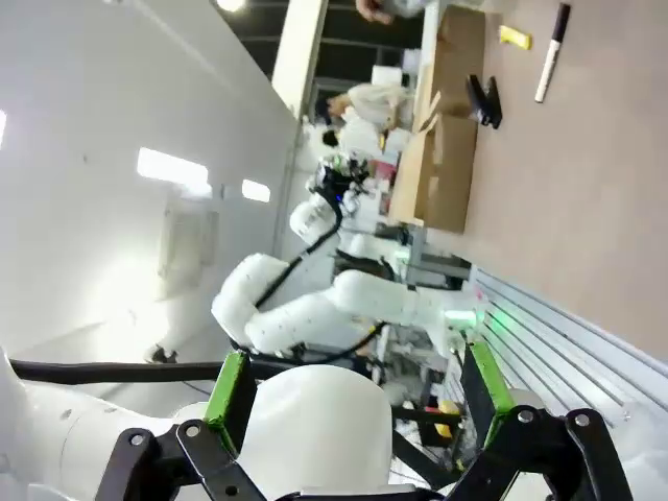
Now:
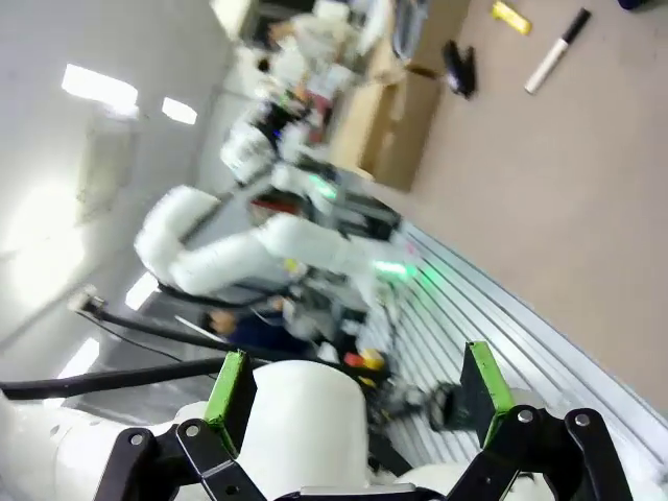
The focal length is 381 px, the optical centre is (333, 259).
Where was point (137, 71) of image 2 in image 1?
[208, 153]
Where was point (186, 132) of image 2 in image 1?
[263, 211]
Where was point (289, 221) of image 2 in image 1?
[354, 275]
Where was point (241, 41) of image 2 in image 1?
[306, 118]
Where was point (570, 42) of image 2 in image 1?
[561, 40]
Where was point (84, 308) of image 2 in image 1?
[154, 358]
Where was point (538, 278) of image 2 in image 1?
[565, 277]
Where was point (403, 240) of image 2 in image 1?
[472, 287]
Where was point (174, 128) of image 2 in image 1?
[251, 207]
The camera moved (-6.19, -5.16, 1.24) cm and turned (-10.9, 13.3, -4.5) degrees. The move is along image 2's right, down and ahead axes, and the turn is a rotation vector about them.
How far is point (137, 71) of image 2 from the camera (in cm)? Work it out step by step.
Same point in image 1: (208, 153)
Lens distortion: too large to triangulate
Depth by eye ≈ 270.8 cm
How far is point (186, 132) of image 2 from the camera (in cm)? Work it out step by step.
Same point in image 1: (263, 211)
Lens distortion: too large to triangulate
Depth by eye ≈ 457.9 cm
